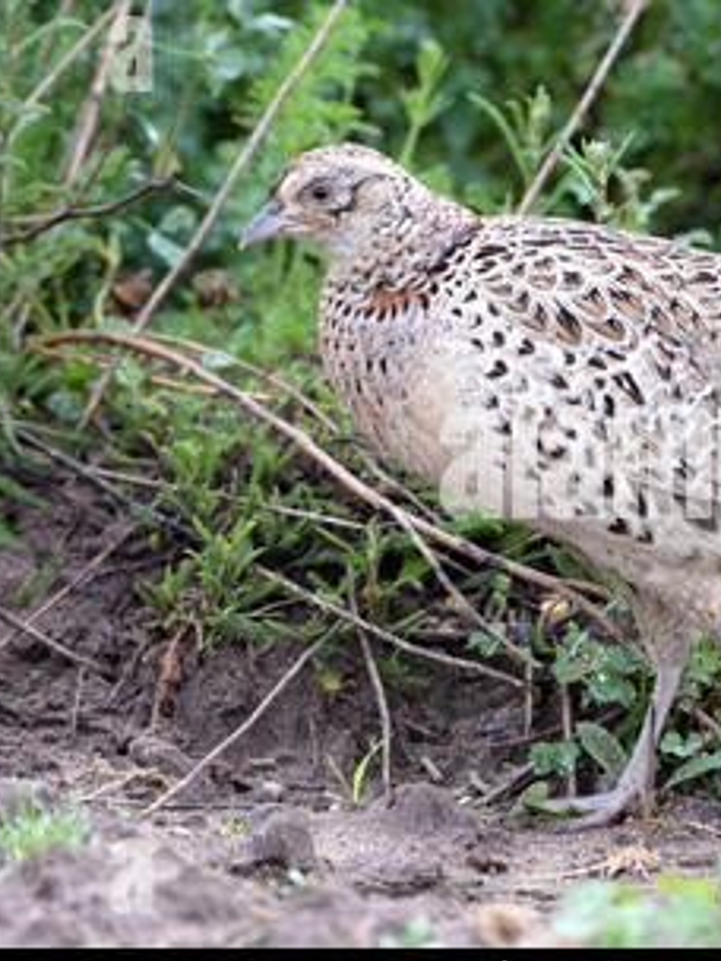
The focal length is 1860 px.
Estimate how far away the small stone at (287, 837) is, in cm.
416.0
